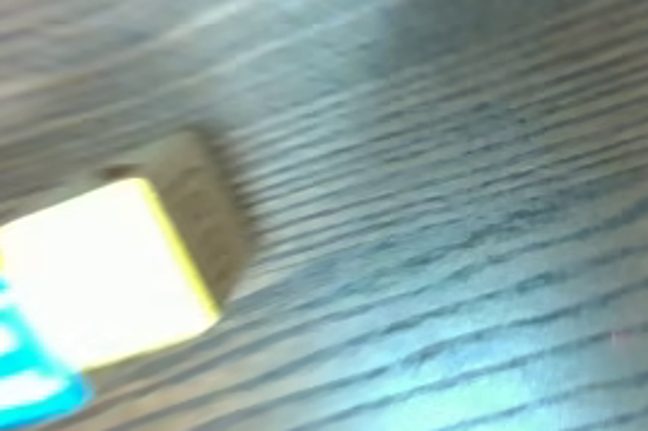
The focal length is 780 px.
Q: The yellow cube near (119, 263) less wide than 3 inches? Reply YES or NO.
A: YES
